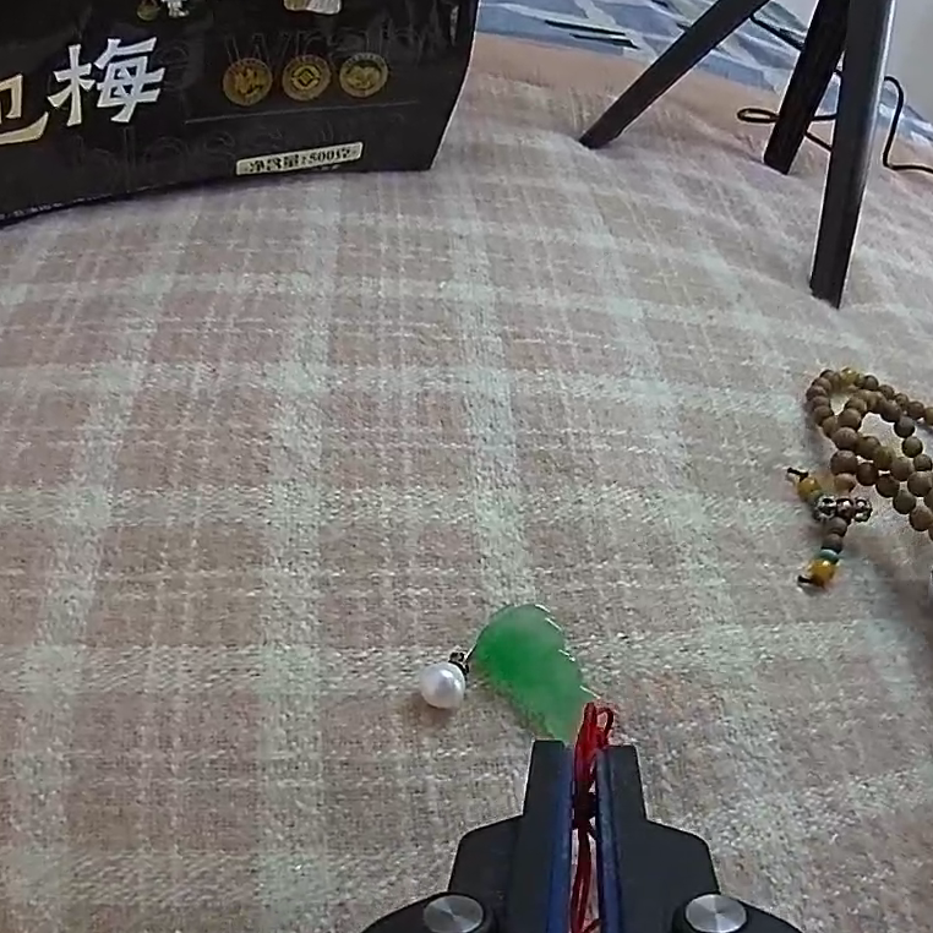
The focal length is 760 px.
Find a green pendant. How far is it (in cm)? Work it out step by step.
Pixel: (523, 655)
Edges: (486, 625), (584, 708)
Size in pixels = sqrt((584 - 486)^2 + (708 - 625)^2) = 128 px
Physical size ≈ 2.6 cm
Distance from the camera = focal length * physical size / size in pixels = 760 * 2.6 / 128 = 15.4 cm
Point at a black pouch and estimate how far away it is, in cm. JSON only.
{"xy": [142, 25], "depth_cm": 15.9}
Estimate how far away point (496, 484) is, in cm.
17.4
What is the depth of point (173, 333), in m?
0.173
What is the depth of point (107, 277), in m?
0.179
